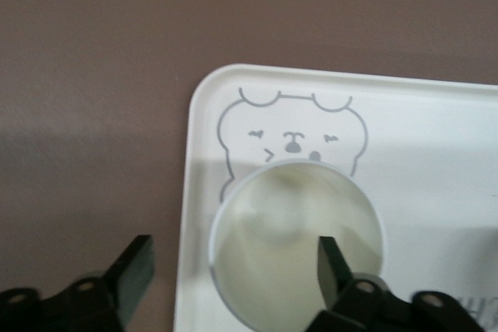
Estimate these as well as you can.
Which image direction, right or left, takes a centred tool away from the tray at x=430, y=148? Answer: left
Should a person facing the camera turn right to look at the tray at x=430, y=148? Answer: no
